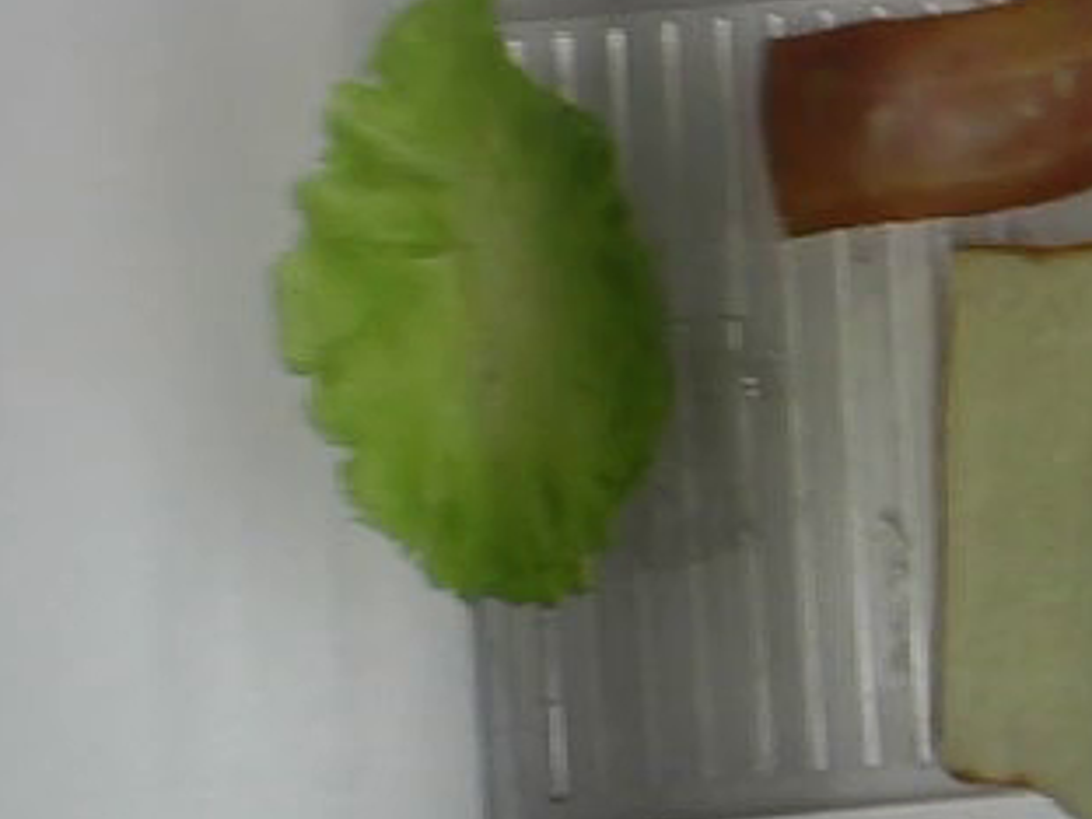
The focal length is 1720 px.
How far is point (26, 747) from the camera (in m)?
0.360
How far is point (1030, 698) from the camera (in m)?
0.326
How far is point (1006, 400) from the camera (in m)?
0.338
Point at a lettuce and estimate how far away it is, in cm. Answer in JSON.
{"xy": [470, 295], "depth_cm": 30.9}
